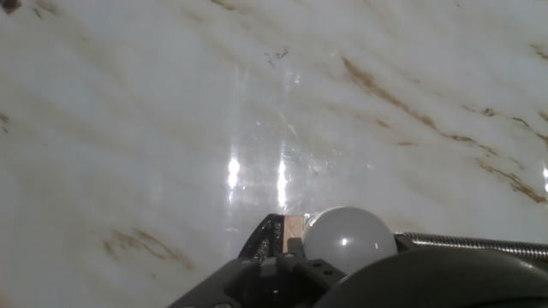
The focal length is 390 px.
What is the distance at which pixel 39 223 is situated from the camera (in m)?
0.308

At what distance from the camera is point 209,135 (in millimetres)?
324

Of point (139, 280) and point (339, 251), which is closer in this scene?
point (339, 251)

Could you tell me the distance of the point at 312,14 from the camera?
1.137 feet

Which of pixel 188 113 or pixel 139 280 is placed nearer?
pixel 139 280

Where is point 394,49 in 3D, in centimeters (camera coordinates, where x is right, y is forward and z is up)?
(10.1, 34.0, 9.3)

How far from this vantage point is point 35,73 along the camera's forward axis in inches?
13.13

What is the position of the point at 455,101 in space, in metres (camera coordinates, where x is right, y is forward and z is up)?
(0.149, 0.331, 0.046)

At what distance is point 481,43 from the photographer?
0.341 metres

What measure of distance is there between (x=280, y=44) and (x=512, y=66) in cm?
20.2

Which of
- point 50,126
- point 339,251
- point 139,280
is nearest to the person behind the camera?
point 339,251

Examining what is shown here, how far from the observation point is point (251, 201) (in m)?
0.313

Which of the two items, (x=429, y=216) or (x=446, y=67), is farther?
(x=446, y=67)

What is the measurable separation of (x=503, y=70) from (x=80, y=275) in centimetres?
38.8

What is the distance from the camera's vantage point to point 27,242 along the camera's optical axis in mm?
306

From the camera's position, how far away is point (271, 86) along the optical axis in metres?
0.333

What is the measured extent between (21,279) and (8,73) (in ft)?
0.570

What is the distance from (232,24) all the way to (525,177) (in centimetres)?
27.9

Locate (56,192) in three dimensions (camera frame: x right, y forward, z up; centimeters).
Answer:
(-17.9, 31.4, -2.9)

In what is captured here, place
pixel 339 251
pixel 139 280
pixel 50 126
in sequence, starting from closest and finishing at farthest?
pixel 339 251 → pixel 139 280 → pixel 50 126

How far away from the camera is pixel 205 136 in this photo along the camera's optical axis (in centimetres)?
32.4

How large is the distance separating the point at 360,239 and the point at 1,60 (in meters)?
0.339

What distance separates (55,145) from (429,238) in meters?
0.308
